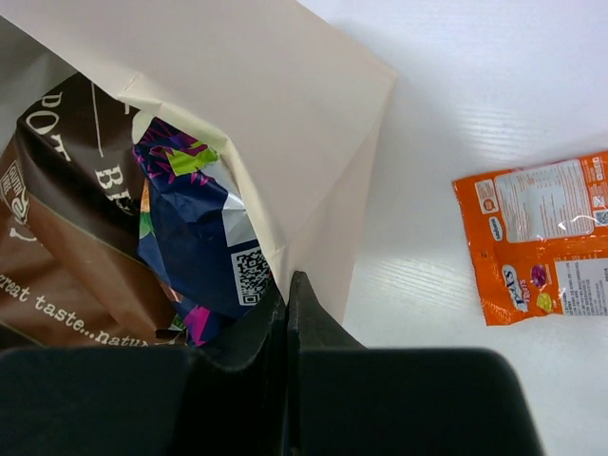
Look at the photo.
Of the blue packet located at 200,237 and point 534,328, the one farther from the camera is point 534,328.
The depth of point 446,262 is 14 in.
Checking point 463,387 against point 461,132, the farther from the camera turns out to be point 461,132.
Given point 53,219 and point 426,262, the farther one from the lens is point 426,262.
Seen from the camera, point 232,342 lies at a depth of 3 in.
Point 232,342 and the blue packet located at 200,237 sit about 3 in from each other.
